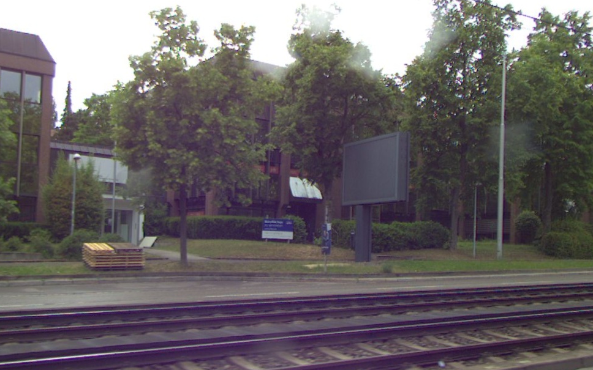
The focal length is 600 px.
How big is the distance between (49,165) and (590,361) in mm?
28317

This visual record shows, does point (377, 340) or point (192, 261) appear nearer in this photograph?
point (377, 340)

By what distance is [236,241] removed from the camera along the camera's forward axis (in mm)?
30215

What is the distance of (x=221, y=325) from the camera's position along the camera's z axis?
8.27 meters

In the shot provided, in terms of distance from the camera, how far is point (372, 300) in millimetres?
13106

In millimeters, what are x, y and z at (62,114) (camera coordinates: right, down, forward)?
(-20273, -5936, 50736)

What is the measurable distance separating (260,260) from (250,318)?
48.1 feet

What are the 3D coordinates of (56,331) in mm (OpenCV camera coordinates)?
(-3237, 1890, 7723)

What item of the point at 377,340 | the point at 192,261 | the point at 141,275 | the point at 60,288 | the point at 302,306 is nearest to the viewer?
the point at 377,340

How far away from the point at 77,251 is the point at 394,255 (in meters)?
14.3

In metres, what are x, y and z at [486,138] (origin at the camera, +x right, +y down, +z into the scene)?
(10.40, -2.41, 35.09)

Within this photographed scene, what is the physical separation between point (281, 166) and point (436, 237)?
412 inches

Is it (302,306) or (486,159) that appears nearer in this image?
(302,306)

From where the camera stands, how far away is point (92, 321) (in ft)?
30.7

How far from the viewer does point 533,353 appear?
6828 mm

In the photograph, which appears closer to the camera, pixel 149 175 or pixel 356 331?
pixel 356 331

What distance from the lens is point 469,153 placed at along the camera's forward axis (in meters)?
38.1

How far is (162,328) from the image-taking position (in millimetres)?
8583

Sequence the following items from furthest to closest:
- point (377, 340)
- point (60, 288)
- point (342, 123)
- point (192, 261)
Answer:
point (342, 123), point (192, 261), point (60, 288), point (377, 340)

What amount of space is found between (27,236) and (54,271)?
10867 mm

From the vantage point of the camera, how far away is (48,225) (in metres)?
29.7

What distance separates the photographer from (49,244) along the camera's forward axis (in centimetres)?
2405

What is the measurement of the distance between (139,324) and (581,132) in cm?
3599
